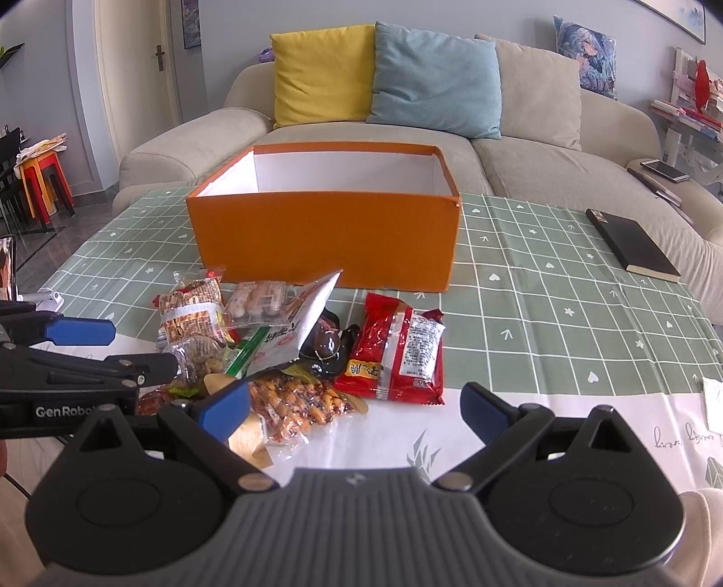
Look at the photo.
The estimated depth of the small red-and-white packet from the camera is 27.5 centimetres.
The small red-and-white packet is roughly 7.7 centimetres across.
